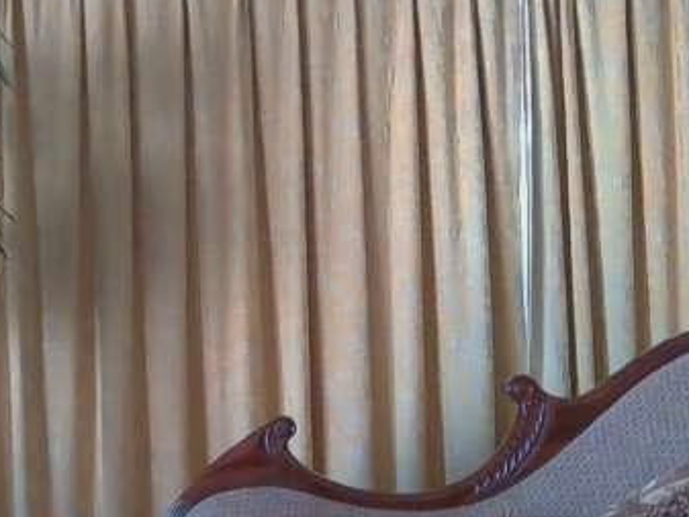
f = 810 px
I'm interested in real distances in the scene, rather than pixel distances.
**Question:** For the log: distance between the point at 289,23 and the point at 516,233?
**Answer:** 3.0 ft

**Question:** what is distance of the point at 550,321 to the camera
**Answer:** 8.0 ft

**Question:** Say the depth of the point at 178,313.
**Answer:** 7.9 ft

